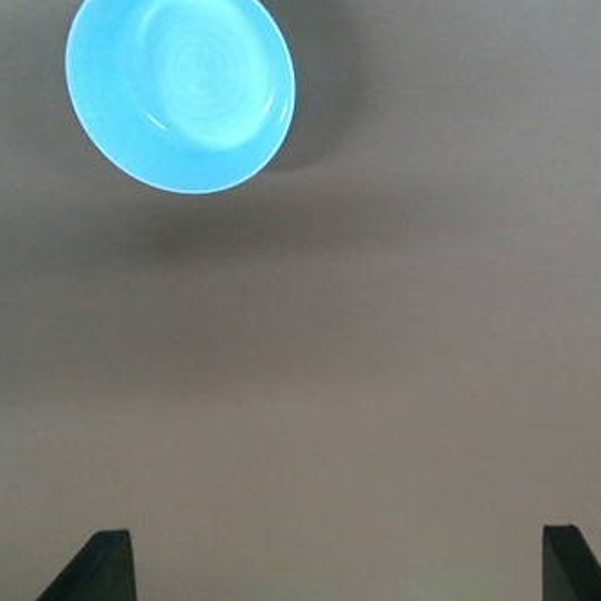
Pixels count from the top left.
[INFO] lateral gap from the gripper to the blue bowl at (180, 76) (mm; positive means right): -106
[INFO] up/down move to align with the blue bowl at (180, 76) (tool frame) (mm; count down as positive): -153
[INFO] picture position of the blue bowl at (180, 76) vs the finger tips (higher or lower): higher
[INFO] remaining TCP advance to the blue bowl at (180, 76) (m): 0.26
